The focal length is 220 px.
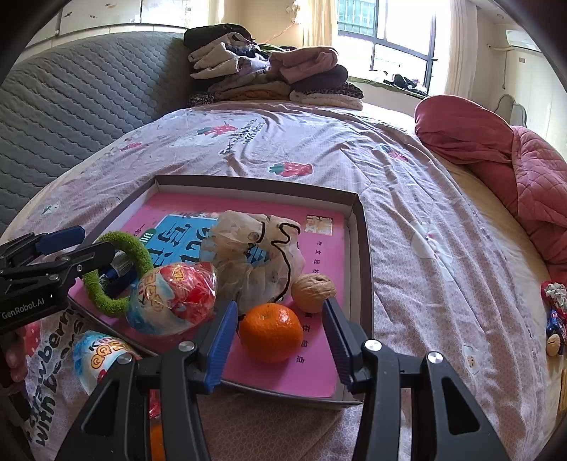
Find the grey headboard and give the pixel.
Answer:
[71, 106]

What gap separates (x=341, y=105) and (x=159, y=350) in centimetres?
117.3

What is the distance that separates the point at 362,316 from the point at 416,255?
12.3cm

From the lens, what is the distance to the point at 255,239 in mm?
166

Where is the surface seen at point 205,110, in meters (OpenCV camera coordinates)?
(-0.302, -0.545, 0.699)

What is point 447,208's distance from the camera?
0.293 metres

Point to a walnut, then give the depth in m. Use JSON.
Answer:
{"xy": [314, 289], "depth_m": 0.150}

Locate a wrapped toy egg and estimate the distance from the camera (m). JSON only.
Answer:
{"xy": [174, 298], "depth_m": 0.119}

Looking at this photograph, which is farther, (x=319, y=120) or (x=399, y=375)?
(x=319, y=120)

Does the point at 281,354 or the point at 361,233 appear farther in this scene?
the point at 361,233

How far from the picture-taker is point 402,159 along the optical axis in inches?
16.17

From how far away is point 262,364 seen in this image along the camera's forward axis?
134 millimetres

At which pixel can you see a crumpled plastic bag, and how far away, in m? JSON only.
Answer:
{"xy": [255, 255], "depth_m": 0.173}

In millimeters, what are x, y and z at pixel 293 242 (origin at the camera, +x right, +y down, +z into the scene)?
(10, -5, 179)

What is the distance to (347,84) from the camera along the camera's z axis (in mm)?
885

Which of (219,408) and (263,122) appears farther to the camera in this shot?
(263,122)

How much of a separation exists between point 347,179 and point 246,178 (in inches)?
6.58

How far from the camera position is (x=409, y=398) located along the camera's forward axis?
0.112m

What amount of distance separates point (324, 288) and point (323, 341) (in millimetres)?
39

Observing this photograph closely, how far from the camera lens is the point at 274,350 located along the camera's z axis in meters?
0.120

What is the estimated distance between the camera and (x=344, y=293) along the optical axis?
0.178 meters
